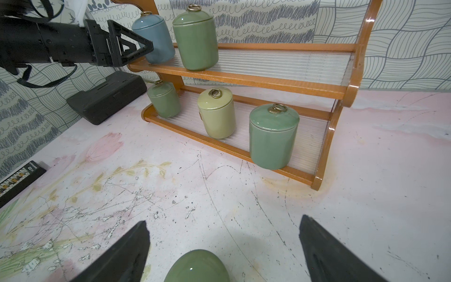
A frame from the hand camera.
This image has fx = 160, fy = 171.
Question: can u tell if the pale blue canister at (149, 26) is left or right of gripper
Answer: left

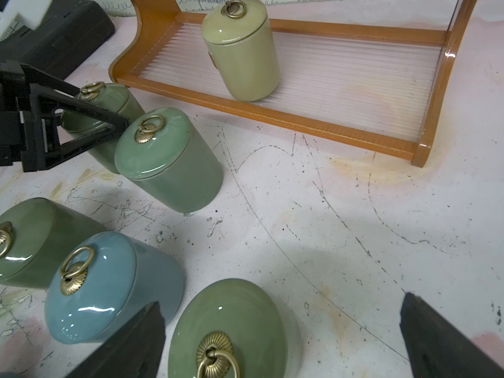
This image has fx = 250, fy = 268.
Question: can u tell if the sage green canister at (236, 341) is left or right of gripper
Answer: left

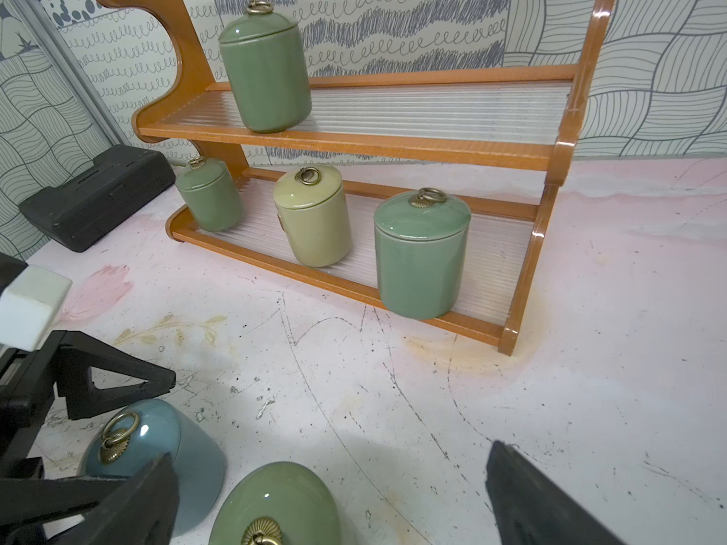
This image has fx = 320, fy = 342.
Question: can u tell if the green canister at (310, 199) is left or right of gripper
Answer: left

